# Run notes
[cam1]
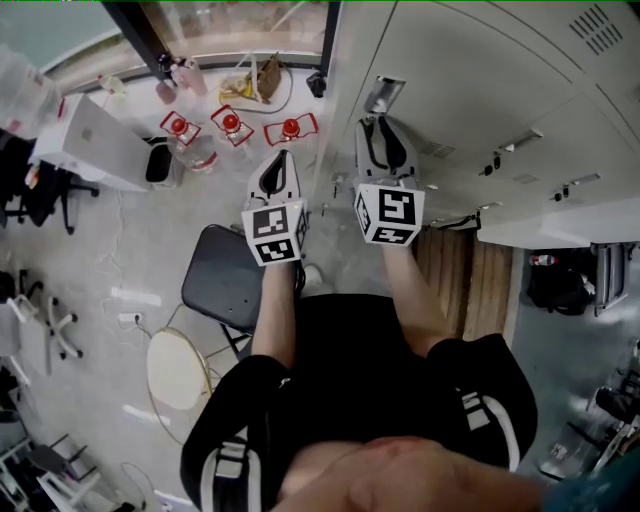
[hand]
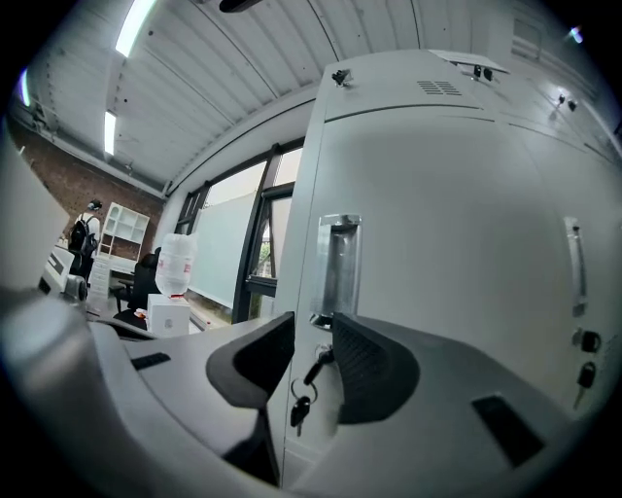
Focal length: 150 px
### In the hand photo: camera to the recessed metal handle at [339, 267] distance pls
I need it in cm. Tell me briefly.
13 centimetres.

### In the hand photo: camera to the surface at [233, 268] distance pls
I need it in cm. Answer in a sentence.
Its depth is about 136 centimetres.

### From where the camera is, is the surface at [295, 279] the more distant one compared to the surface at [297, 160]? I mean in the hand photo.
No

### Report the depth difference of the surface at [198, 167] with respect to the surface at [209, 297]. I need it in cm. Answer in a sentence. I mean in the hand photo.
The surface at [198, 167] is 59 centimetres farther back.

